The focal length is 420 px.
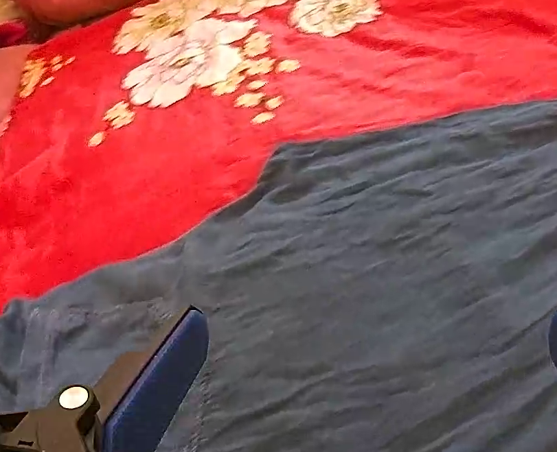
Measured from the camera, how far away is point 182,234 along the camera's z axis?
11.44 inches

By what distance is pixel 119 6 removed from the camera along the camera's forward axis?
63.6 cm

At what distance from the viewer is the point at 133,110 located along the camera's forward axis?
1.345 feet

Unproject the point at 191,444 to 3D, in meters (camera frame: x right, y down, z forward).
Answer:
(-0.049, 0.109, 0.192)

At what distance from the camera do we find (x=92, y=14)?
25.36 inches

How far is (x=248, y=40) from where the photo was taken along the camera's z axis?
0.425m

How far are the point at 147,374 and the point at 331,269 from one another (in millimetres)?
150

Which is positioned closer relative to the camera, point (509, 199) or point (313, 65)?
point (509, 199)

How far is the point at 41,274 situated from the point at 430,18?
0.444 metres

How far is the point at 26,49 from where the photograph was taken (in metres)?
0.618

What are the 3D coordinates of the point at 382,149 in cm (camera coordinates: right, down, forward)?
(6.8, -5.1, 26.9)

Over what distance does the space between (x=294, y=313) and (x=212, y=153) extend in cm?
16.3

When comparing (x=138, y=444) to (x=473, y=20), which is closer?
(x=138, y=444)

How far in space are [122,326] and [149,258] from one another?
48 mm

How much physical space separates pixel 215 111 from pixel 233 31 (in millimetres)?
147

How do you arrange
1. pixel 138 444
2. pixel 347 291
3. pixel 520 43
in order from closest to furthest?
pixel 138 444 < pixel 347 291 < pixel 520 43

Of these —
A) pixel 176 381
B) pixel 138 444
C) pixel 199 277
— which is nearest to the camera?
pixel 138 444

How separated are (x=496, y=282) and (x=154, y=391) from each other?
0.172 m

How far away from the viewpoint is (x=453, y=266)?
0.675 ft

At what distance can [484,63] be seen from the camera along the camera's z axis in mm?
319

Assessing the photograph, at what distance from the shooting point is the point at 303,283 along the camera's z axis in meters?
0.226

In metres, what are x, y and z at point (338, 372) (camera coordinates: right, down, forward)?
(0.026, 0.071, 0.195)

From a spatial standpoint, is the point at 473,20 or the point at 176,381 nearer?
the point at 176,381
